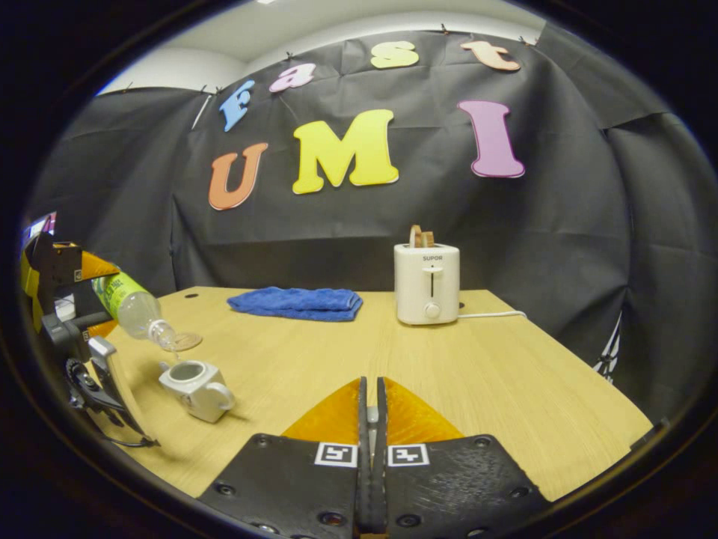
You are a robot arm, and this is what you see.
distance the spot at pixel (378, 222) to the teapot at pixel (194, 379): 611 mm.
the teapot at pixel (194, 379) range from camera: 165 mm.
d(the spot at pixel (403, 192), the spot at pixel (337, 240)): 253 mm.
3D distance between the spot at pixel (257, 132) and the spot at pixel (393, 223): 747 mm.
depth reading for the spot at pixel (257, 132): 779 mm.
